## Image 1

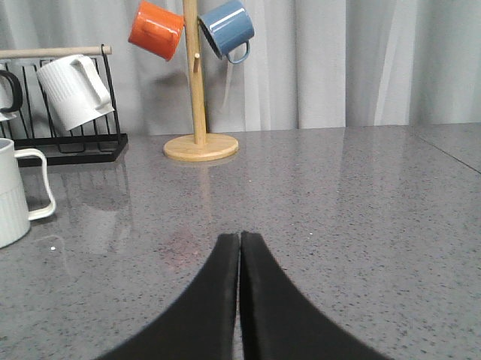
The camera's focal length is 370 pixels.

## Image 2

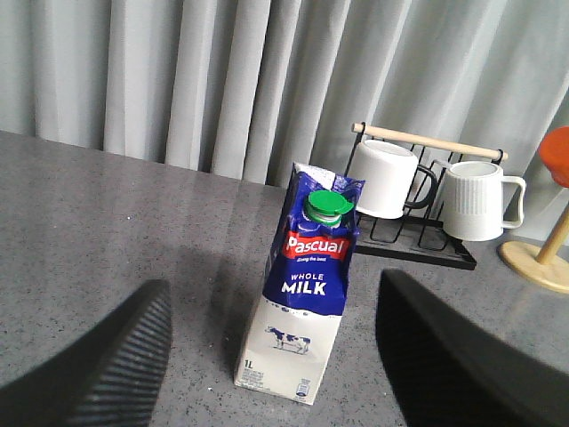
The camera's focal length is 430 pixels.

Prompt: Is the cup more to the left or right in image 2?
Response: Right

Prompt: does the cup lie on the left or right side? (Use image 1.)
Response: Left

